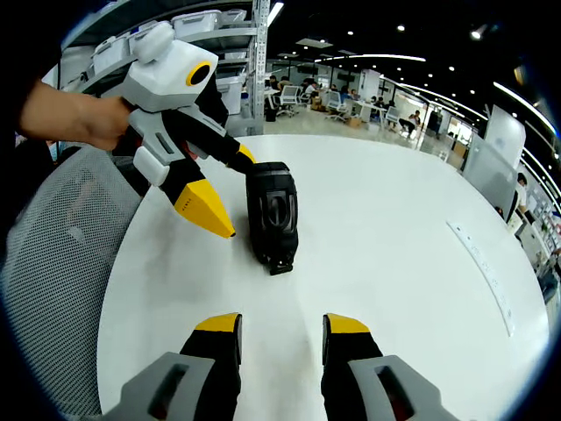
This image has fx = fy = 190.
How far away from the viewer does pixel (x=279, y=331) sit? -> Looks like 5.7 in.
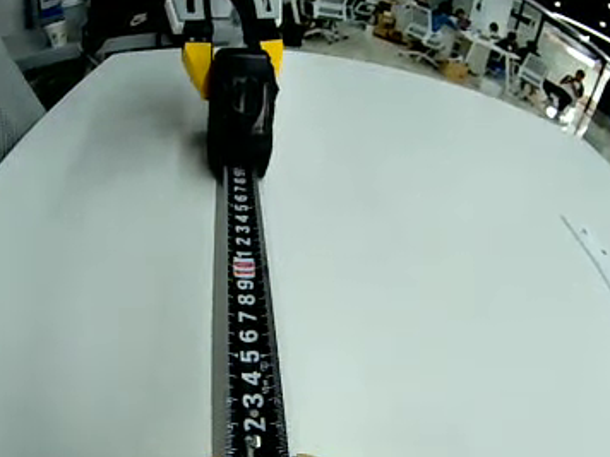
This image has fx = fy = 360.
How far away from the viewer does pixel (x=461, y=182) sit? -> Looks like 13.0 in.
